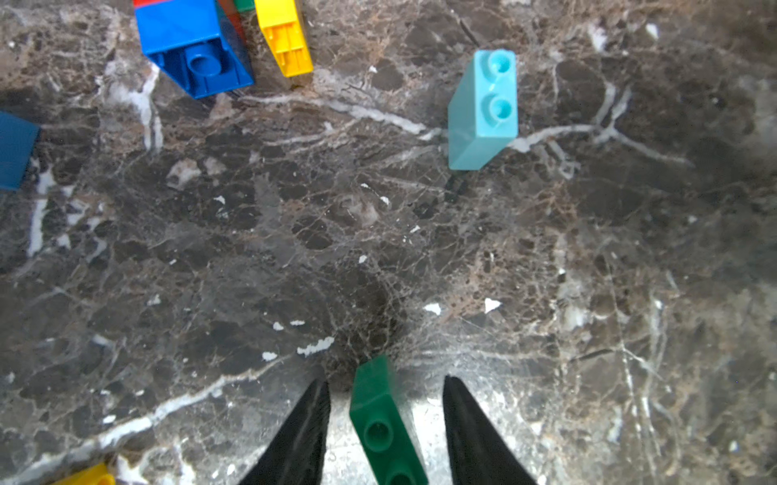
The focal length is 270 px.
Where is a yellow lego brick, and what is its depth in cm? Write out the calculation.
Pixel: (287, 37)
Opposite edges: (266, 40), (303, 30)
Size in the image = √((303 - 266)² + (40 - 30)²) = 38 px
True size ≈ 1.7 cm
Depth = focal length × true size / size in the image = 270 × 1.7 / 38 = 12.1 cm
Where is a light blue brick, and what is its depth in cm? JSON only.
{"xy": [484, 102], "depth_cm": 10.0}
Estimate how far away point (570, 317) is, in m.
0.133
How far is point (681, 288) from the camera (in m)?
0.135
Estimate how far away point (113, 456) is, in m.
0.124
